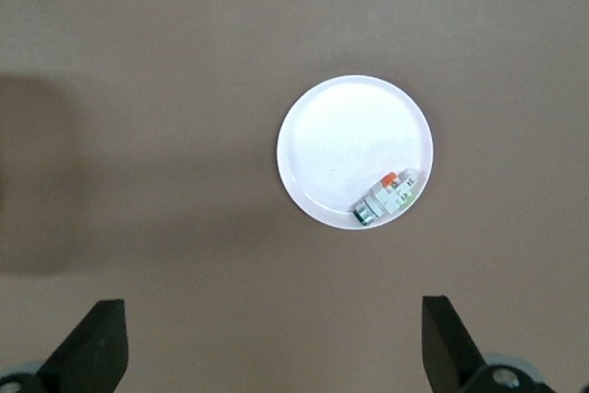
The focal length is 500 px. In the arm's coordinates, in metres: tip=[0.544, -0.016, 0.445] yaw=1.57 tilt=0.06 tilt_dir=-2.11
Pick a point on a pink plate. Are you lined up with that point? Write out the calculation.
Pink plate: pixel (337, 136)
Going straight down, the gripper lands at: (316, 142)
Error right in the picture ≈ 0.026 m
Error up in the picture ≈ 0.006 m
Picture right, in the arm's axes = (cos(yaw), sin(yaw)) = (cos(1.57), sin(1.57)) = (0.001, 1.000)
Picture up, in the arm's axes = (-sin(yaw), cos(yaw)) = (-1.000, 0.001)
Move = error right × picture right + error up × picture up = 0.026 × (0.001, 1.000) + 0.006 × (-1.000, 0.001) = (-0.006, 0.026) m
New position = tip + move = (0.544, -0.016) + (-0.006, 0.026) = (0.538, 0.010) m
Length of the move = √((-0.006)² + 0.026²) = 0.027 m
Lined up (within 0.02 m)? 0.027 ≥ 0.02, so no
